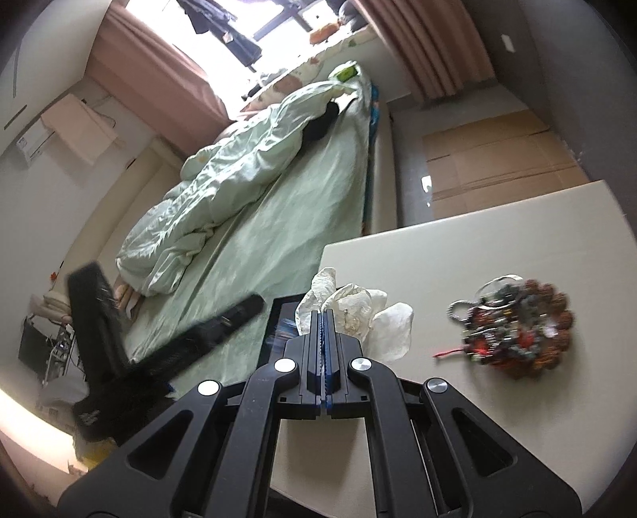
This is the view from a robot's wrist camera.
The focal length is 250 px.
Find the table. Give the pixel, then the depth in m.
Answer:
[517, 259], 0.19 metres
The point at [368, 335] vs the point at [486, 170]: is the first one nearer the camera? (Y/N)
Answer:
Y
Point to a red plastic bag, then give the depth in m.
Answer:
Not in this picture
